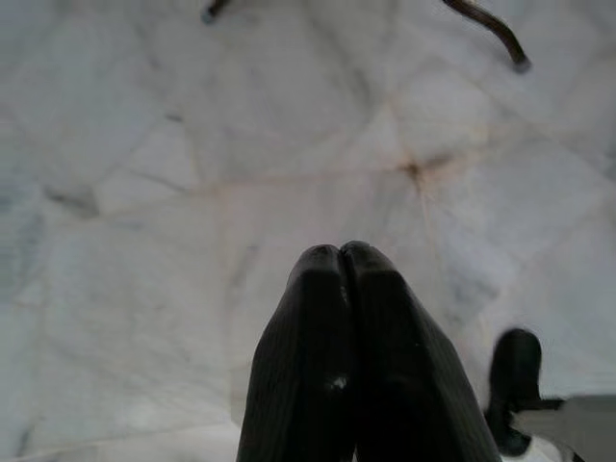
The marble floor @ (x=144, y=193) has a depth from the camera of 79.1 centimeters.
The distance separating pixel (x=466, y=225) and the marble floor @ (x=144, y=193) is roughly 62.6 centimeters.
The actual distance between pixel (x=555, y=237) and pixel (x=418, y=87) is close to 38.7 centimeters.
